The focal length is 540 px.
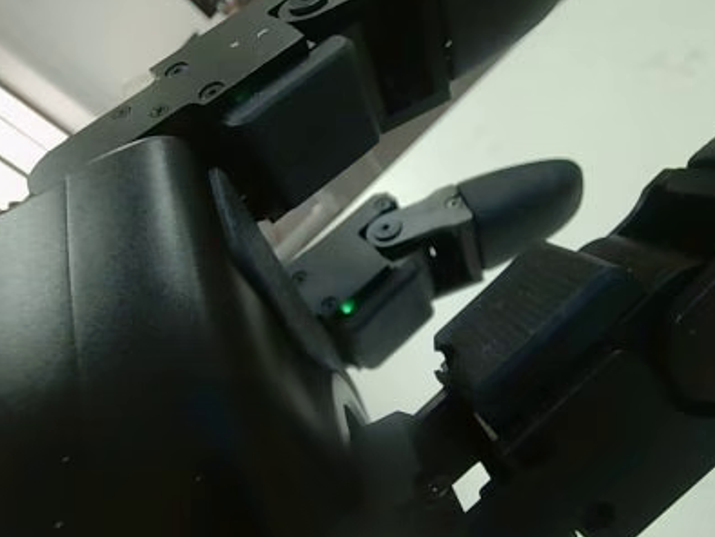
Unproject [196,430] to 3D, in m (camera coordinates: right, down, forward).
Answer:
(-0.014, 0.014, 0.047)

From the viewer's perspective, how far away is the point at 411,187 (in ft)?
1.71

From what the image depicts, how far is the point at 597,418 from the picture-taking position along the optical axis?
2.52 inches

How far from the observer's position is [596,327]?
0.06m

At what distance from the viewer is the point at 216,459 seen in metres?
0.05

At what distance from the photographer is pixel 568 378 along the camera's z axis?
64 mm

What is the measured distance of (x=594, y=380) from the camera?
0.206ft

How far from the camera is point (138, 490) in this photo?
0.148ft

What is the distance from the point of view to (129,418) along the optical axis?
4.8cm

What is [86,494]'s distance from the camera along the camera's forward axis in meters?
0.04
